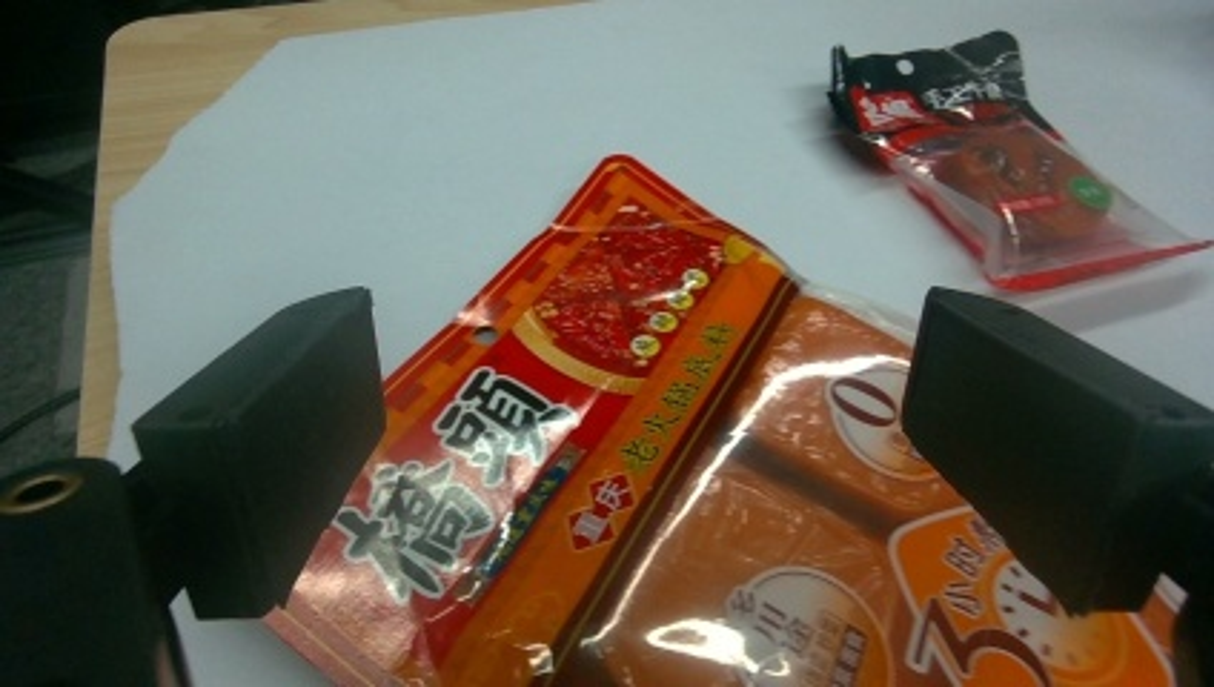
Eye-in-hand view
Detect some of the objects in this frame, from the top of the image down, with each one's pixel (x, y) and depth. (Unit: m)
small red snack packet: [960, 127], 0.276 m
white paper sheet: [408, 164], 0.249 m
small red snack packet: [522, 442], 0.170 m
red orange food package: [645, 450], 0.166 m

